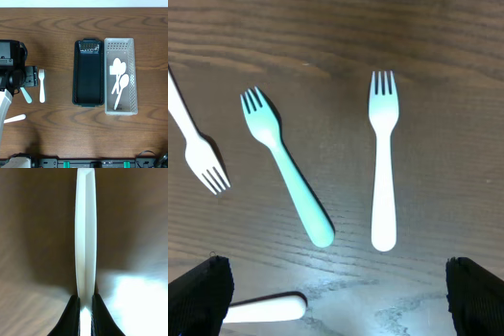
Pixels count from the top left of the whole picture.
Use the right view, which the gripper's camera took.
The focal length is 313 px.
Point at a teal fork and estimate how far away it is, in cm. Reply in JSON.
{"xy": [287, 168], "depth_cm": 28.5}
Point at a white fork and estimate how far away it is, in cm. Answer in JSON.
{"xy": [382, 163], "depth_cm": 28.0}
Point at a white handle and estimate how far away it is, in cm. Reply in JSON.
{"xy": [265, 307], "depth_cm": 28.9}
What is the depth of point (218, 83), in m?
0.290
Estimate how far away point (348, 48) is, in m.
0.281
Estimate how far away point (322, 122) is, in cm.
28.5
